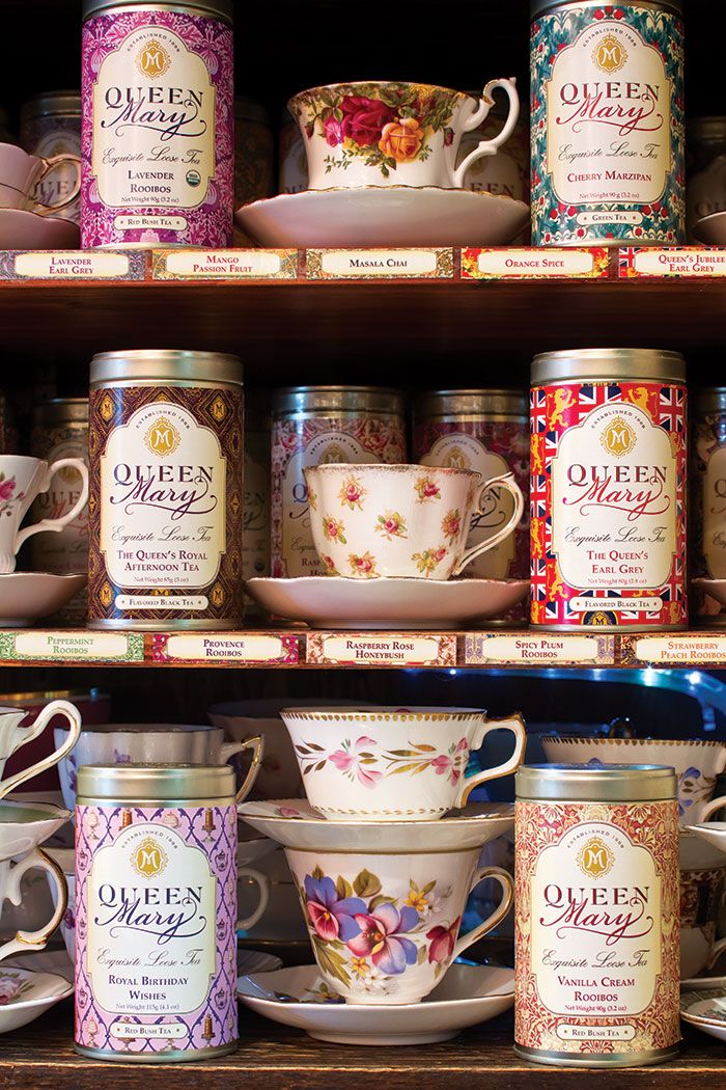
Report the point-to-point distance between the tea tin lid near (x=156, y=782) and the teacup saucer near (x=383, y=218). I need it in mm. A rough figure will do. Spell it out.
two hundred eighty-nine millimetres
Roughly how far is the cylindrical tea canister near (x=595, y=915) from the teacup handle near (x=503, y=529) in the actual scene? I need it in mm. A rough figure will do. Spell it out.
two hundred millimetres
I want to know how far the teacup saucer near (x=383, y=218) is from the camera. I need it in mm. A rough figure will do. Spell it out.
one thousand seventy-nine millimetres
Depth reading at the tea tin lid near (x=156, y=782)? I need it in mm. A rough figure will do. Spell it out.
one thousand thirty-four millimetres
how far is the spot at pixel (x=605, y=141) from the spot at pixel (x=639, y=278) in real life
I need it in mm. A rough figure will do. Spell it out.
seventy millimetres
